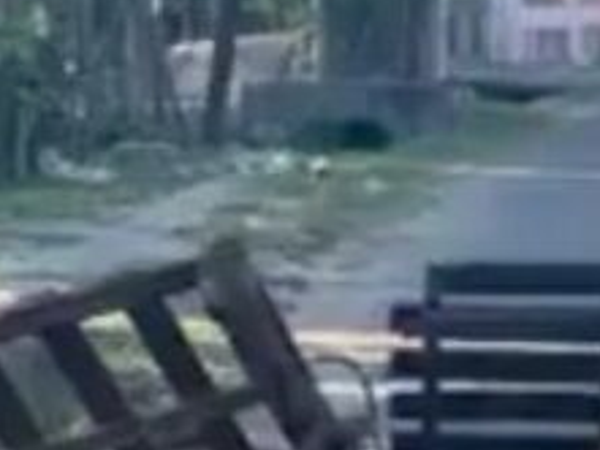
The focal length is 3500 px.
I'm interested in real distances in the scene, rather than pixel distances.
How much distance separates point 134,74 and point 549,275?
60.7 ft

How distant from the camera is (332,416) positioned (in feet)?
23.0

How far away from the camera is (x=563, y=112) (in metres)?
32.9

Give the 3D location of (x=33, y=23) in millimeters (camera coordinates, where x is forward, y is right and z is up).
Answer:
(23116, -1713, 1315)

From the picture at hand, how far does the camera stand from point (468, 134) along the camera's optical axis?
2851cm

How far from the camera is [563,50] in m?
46.4

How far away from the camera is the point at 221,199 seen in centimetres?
2097

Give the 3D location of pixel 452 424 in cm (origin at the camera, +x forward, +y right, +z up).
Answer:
(777, 33, -44)

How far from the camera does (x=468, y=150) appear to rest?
1043 inches

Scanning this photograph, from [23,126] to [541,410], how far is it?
14.9 m

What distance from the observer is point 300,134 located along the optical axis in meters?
27.1

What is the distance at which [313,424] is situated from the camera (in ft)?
22.4

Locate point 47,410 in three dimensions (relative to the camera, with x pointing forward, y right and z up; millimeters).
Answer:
(7960, -558, -414)

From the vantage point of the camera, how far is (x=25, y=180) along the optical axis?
2192cm
